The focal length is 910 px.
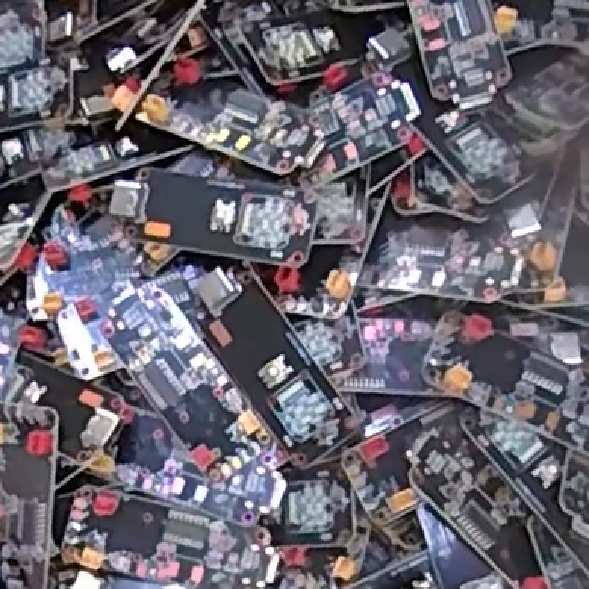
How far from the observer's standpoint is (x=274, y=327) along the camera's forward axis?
22.2 cm

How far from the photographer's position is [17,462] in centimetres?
21.9

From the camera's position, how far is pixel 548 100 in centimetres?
22.2

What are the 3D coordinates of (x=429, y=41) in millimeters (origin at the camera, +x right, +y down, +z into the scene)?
(33, -62, 232)

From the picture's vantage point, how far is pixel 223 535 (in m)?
0.218

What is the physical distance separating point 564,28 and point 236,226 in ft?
0.322

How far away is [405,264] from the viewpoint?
0.740ft

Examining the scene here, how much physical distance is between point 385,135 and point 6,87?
106mm

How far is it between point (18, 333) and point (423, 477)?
109 millimetres

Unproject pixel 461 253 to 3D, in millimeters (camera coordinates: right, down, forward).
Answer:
(40, -10, 222)

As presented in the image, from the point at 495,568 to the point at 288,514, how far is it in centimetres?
5.1

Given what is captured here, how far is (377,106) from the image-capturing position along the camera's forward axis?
0.224 meters

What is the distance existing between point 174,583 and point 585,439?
104 mm

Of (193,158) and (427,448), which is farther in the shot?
(193,158)

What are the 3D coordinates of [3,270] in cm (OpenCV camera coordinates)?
(-7.6, -0.6, 23.9)

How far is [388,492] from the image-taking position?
0.689 ft

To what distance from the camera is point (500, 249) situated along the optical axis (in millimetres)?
220

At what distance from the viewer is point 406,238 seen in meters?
0.229

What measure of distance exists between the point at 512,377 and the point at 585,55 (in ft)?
0.286

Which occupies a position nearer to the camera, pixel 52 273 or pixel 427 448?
pixel 427 448
